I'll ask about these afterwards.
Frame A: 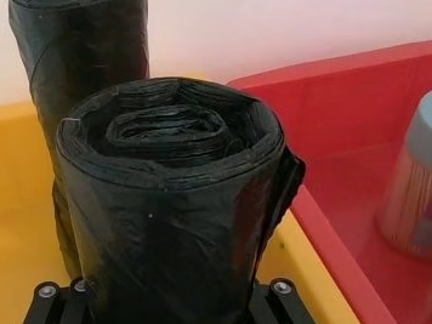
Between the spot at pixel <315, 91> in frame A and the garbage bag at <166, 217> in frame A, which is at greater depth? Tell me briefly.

Farther: the spot at pixel <315, 91> in frame A

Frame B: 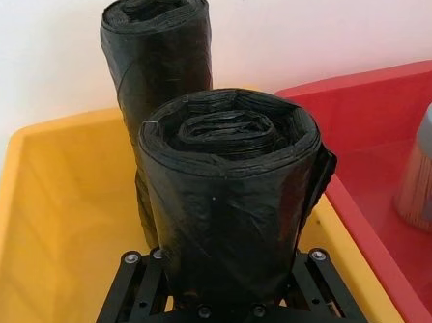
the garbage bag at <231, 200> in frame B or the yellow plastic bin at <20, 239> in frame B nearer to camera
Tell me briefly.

The garbage bag, I think.

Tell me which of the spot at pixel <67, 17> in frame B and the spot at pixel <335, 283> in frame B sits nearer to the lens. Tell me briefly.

Looks like the spot at pixel <335, 283> in frame B.

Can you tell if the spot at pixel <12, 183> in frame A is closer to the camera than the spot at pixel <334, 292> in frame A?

No.

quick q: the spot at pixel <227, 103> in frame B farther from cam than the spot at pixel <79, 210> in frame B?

No.

